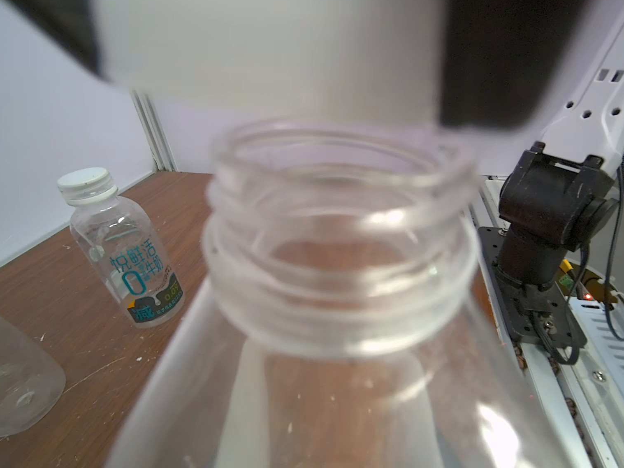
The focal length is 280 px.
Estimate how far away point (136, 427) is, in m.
0.23
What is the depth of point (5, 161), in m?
0.42
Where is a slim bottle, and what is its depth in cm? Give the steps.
Position in the image: (124, 256)
Opposite edges: (79, 170), (163, 322)
Apparent size = sqrt((163 - 79)^2 + (322 - 170)^2) = 174 px
Actual size: about 16.6 cm
Depth = focal length * actual size / apparent size = 280 * 16.6 / 174 = 26.7 cm
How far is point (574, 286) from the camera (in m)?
0.32
